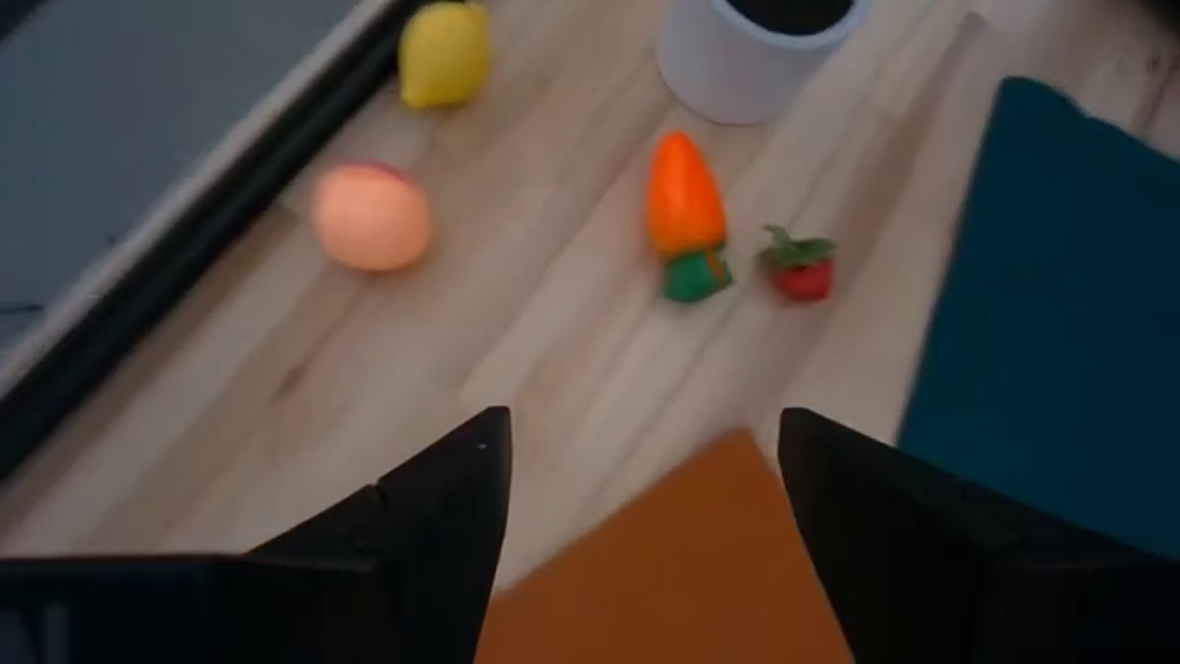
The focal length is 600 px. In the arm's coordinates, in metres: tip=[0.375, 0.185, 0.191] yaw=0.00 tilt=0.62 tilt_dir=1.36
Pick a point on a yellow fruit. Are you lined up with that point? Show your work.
Yellow fruit: at (445, 48)
Going straight down, the gripper lands at: (556, 477)
Offset right in the image ≈ -0.063 m
Offset up in the image ≈ 0.204 m
Image right, in the arm's axes = (cos(yaw), sin(yaw)) = (cos(0.00), sin(0.00)) = (1.000, 0.000)
Image up, in the arm's axes = (-sin(yaw), cos(yaw)) = (0.000, 1.000)
Move = offset right × image right + offset up × image up = -0.063 × (1.000, 0.000) + 0.204 × (0.000, 1.000) = (-0.063, 0.204) m
Goal = tip + move = (0.375, 0.185) + (-0.063, 0.204) = (0.312, 0.389) m
Distance to move = √((-0.063)² + 0.204²) = 0.214 m
Lined up (within 0.02 m)? 0.214 ≥ 0.02, so no
